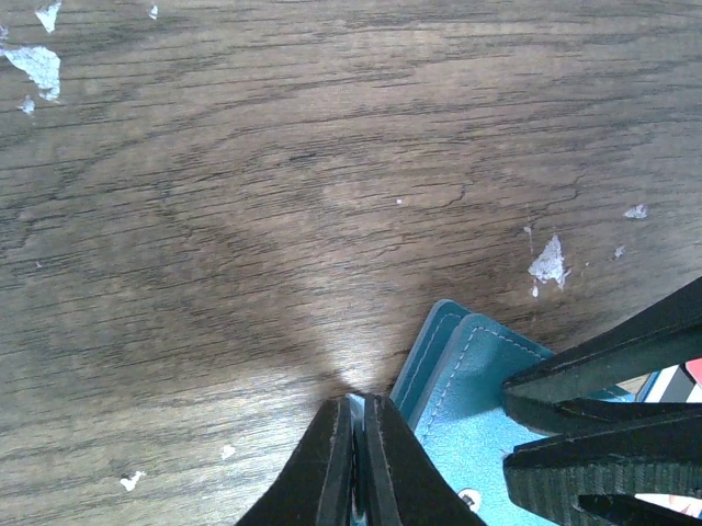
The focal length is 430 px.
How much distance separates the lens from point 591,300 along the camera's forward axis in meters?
0.157

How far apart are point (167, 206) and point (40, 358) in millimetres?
53

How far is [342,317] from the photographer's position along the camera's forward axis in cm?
13.4

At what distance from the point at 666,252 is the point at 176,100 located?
0.181 metres

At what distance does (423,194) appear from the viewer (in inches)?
5.43

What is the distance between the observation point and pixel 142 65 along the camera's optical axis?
0.377 feet

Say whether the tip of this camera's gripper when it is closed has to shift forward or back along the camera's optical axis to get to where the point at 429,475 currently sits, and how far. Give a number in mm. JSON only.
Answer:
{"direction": "back", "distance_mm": 35}

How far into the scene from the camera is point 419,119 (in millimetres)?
136

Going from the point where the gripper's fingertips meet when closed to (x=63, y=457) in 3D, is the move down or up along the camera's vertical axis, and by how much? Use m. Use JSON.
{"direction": "down", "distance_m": 0.018}

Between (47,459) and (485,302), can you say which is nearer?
(47,459)

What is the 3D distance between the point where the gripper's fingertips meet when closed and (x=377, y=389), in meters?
0.044

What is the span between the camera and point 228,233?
124 millimetres

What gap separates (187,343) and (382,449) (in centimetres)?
7.7

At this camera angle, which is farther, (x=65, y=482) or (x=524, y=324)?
(x=524, y=324)

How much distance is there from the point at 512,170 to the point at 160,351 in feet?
0.410

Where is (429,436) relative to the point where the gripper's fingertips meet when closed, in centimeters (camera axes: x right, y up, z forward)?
(2.1, -1.4, 2.8)

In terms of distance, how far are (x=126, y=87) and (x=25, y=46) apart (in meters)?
0.024

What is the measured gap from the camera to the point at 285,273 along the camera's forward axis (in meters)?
0.128

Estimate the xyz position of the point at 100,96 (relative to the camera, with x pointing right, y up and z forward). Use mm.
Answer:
(-68, 45, 113)

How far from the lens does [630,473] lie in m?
0.084

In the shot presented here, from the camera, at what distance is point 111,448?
0.119 meters

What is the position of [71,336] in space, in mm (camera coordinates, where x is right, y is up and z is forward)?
(-77, -19, 115)

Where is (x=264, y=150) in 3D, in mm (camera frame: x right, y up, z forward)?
(-26, 34, 125)

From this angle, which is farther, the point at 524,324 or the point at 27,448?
the point at 524,324
